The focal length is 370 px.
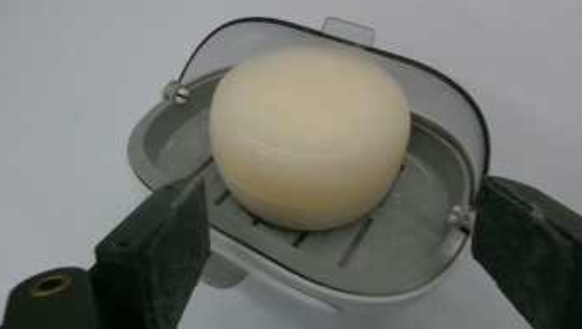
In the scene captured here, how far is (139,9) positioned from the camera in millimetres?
260

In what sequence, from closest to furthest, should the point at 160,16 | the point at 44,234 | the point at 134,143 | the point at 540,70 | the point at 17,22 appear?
the point at 134,143
the point at 540,70
the point at 44,234
the point at 160,16
the point at 17,22

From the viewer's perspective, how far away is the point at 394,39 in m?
0.192

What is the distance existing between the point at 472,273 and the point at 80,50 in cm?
27.6

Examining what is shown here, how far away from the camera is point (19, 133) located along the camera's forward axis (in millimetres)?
250

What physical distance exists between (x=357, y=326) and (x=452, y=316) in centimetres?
3.8

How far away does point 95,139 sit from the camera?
0.228 meters

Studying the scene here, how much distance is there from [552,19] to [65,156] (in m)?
0.276

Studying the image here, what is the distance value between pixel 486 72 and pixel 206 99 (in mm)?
130

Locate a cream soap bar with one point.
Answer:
[309, 136]

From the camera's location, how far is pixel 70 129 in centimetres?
23.8

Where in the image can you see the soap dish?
(309,255)

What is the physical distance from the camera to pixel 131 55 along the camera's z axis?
0.807 feet

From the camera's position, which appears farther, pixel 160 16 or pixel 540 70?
pixel 160 16

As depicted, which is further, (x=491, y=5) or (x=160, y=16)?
(x=160, y=16)

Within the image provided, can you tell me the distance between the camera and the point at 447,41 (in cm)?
18.2

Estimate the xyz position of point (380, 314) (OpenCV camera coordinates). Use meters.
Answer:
(0.037, 0.062, 0.147)

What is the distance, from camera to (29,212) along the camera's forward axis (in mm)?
222

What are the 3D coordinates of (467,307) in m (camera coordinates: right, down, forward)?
(0.070, 0.056, 0.139)
